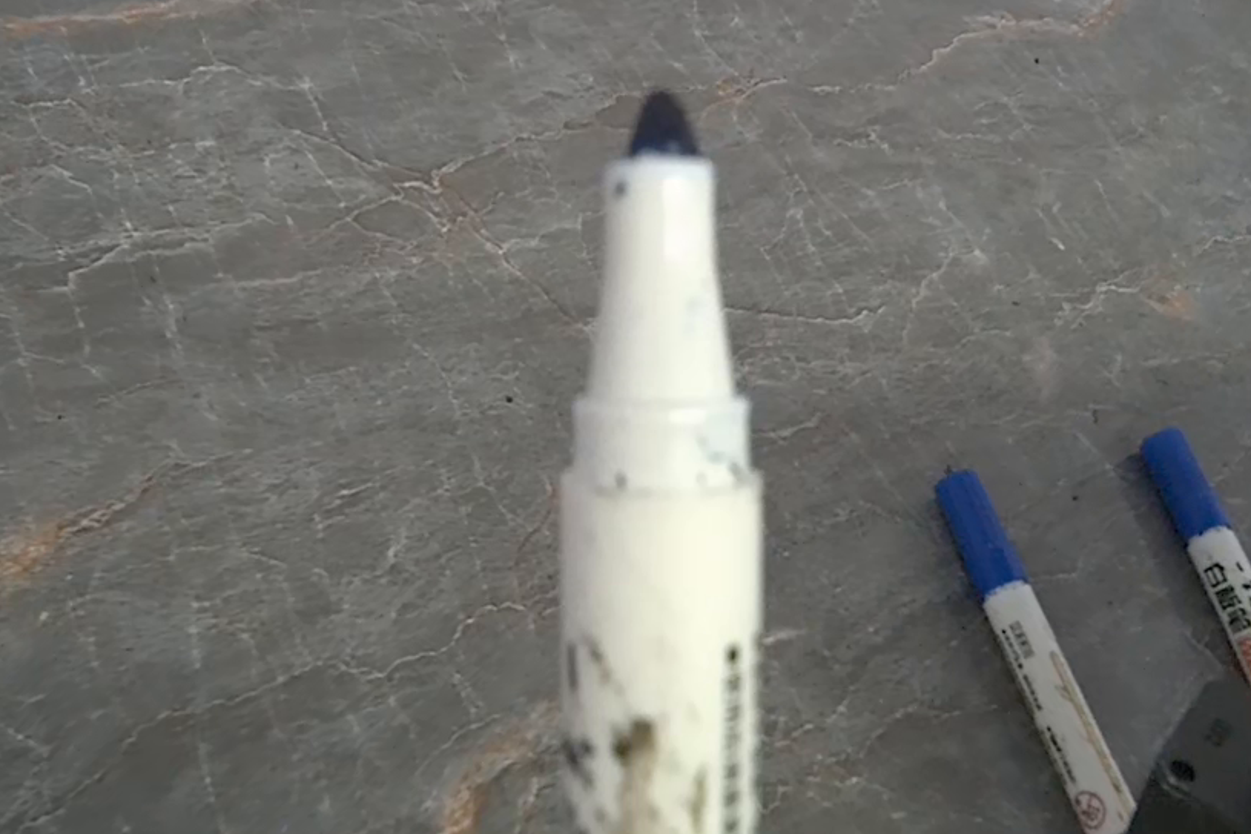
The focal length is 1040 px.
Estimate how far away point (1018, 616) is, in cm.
28.0
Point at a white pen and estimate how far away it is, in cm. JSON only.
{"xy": [663, 490], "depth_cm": 6.0}
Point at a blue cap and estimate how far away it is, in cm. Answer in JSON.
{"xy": [970, 516], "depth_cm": 29.5}
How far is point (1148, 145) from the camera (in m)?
0.435
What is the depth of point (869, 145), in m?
0.386
